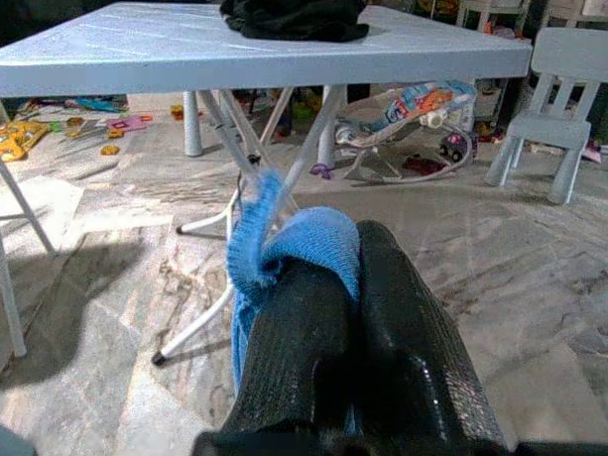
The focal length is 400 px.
range to the spot at (41, 306) - 109.1 cm.
depth of the blue cloth at (289, 237) - 7.5 cm.
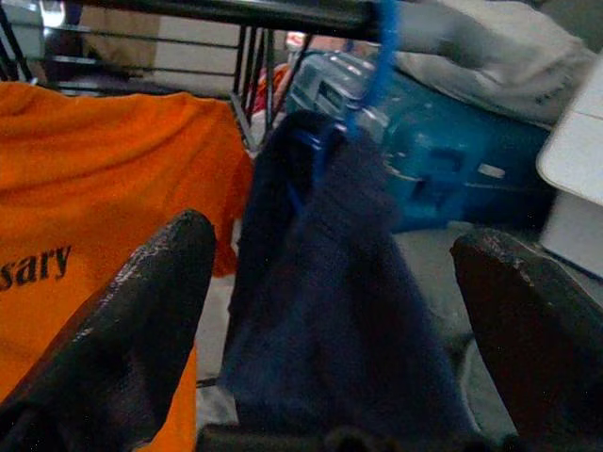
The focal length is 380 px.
range to the spot at (122, 271) - 7.2 cm.
depth of the spot at (187, 107) - 30.4 cm.
